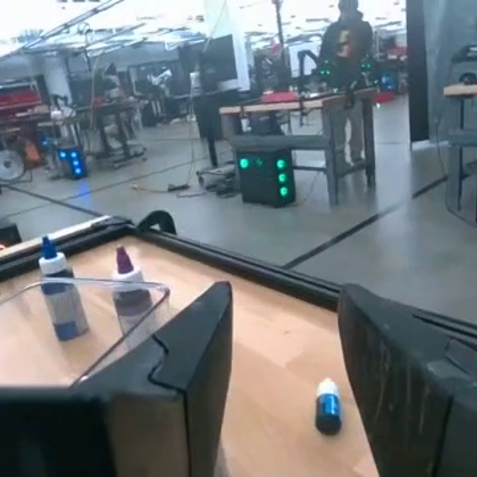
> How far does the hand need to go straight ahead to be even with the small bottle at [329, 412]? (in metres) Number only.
0.144
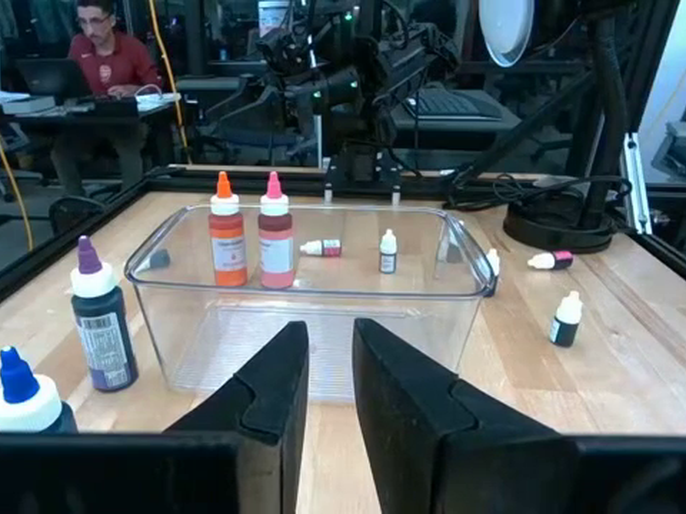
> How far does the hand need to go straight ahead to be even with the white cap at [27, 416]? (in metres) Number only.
0.068
